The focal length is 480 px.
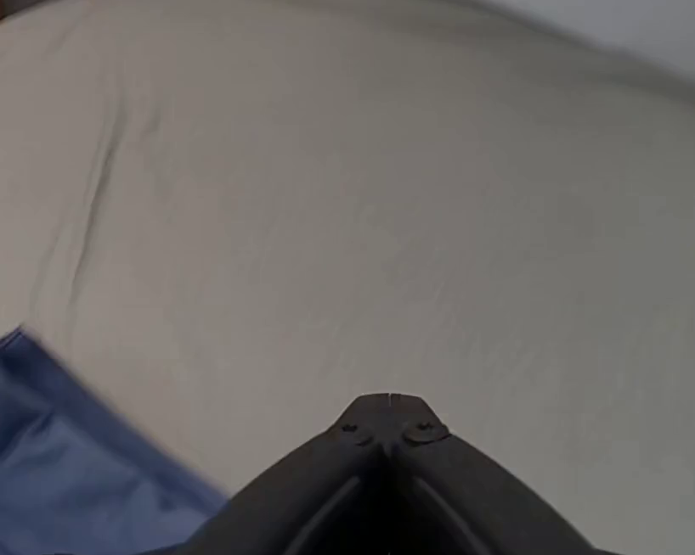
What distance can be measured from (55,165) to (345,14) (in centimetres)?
68.6

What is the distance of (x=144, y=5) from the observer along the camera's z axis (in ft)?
2.795

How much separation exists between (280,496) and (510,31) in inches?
45.03

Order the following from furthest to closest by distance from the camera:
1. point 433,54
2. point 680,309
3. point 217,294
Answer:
point 433,54, point 680,309, point 217,294

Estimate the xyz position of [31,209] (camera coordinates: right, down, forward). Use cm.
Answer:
(-32.4, -5.6, 42.6)

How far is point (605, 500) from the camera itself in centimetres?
29.5

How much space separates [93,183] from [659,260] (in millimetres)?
632

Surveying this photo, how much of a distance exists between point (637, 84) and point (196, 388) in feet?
3.390

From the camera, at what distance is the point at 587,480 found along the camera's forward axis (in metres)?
0.306

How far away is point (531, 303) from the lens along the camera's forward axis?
16.49 inches

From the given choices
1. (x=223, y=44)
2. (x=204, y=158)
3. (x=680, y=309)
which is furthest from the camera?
(x=223, y=44)

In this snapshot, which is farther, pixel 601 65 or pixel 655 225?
pixel 601 65

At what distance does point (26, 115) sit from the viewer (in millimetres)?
536

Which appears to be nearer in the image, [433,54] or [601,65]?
[433,54]

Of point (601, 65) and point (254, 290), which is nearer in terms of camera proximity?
point (254, 290)

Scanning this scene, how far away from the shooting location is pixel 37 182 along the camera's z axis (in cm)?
45.3

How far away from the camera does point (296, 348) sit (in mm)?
367

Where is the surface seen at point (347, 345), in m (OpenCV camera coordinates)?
(0.000, 0.053, 0.373)

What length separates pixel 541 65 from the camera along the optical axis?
84.1 centimetres

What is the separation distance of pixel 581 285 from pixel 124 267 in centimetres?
42.7

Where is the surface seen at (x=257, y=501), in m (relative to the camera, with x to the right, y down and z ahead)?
(-0.016, 0.038, 0.076)

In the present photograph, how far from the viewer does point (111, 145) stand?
0.511 m

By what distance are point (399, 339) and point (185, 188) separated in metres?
0.266
